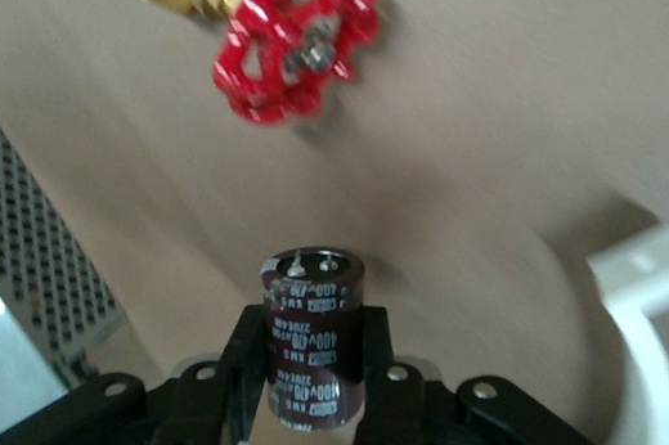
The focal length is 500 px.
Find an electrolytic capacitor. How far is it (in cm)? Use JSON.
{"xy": [311, 332], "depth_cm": 13.4}
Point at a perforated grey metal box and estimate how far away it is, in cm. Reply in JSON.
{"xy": [7, 237], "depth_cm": 17.6}
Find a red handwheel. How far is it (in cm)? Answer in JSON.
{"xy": [266, 16], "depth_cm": 10.9}
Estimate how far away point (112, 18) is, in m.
0.169
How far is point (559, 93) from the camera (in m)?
0.142
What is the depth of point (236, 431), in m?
0.118
